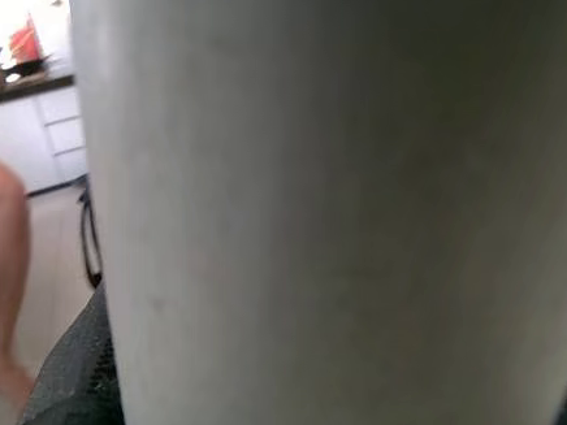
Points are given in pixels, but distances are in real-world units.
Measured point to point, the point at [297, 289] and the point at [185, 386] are 0.019 m apart.
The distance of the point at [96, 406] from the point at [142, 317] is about 0.013 m.
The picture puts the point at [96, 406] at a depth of 0.062 m.
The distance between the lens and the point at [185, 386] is 0.061 m.
